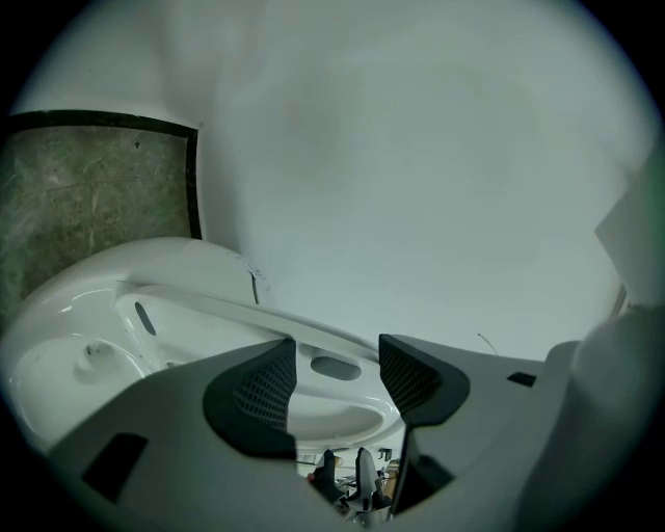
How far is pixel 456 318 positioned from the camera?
368 mm

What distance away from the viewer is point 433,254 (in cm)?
34.1

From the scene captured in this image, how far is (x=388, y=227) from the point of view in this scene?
35.4 cm

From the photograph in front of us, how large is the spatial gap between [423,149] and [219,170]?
610mm

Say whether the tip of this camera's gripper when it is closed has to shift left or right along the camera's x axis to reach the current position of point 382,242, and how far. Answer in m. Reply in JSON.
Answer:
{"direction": "right", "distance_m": 0.107}

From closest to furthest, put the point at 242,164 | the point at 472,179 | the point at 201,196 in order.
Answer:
the point at 472,179 < the point at 242,164 < the point at 201,196

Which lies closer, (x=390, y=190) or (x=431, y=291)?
(x=390, y=190)

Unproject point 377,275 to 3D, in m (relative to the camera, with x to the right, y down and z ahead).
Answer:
(0.109, 0.027, 0.394)

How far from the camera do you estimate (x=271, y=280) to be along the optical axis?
0.482 m

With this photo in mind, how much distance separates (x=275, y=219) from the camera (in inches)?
16.55

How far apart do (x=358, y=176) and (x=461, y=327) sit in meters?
0.504

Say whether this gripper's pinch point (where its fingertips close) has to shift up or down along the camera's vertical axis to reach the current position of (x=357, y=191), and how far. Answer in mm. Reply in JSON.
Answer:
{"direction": "up", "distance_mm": 227}

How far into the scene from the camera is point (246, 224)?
450 mm

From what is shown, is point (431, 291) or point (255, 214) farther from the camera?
point (255, 214)

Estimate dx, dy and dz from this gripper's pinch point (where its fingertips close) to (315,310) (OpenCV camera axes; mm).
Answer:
(-68, 84, 360)

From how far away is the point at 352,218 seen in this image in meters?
0.370

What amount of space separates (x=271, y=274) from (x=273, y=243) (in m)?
0.101

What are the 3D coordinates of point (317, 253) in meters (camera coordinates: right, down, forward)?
(-0.047, -0.033, 0.418)

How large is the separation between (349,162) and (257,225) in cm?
31.6

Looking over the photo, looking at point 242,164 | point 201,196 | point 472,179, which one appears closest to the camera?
point 472,179

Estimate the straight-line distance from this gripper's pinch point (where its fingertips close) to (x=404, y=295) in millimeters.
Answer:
330

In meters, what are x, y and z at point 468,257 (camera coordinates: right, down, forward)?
(0.324, -0.020, 0.317)

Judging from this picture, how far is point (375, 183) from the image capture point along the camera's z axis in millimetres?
332

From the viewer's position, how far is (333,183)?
35.6 centimetres

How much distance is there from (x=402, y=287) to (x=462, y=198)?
0.258 m

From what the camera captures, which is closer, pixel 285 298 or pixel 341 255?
pixel 341 255

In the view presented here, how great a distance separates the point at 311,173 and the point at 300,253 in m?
0.213
